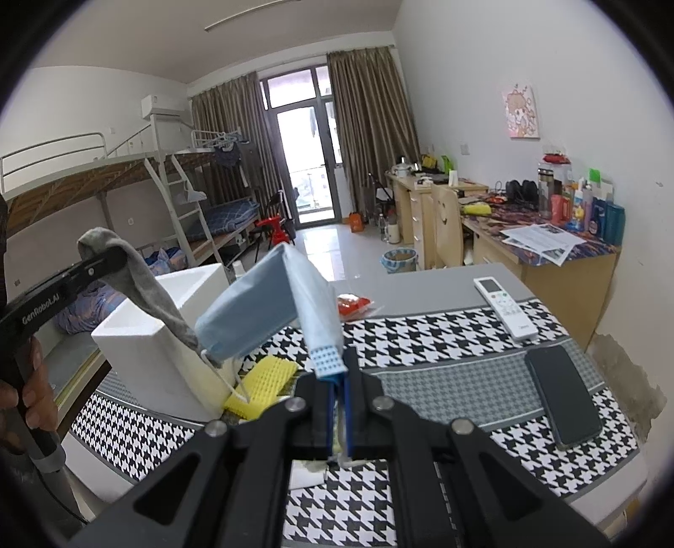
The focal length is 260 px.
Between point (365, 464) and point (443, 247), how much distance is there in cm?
121.9

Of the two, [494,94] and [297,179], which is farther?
[297,179]

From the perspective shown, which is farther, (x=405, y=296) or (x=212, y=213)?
(x=212, y=213)

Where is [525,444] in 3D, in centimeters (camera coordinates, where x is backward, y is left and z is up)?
(-18.9, -20.8, -17.4)

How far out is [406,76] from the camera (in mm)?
2681

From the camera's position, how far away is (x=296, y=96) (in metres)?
3.161

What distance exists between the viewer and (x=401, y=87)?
2.833 m

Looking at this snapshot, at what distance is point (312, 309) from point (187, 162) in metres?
3.409

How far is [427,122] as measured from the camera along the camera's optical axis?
100.78 inches

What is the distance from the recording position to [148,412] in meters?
0.307

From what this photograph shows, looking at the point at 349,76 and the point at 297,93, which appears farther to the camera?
the point at 297,93

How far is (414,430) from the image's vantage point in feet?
0.207

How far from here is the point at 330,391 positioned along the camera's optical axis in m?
0.087

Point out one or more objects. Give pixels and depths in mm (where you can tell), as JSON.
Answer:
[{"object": "yellow foam net", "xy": [266, 384]}, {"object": "houndstooth cloth", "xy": [421, 337], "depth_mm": 388}]

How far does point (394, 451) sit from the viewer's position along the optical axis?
59 mm

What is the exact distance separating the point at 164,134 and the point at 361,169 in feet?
9.807

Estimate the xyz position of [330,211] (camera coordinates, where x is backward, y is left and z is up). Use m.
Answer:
(-4.017, 0.120, 1.215)

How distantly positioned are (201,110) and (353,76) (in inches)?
96.75
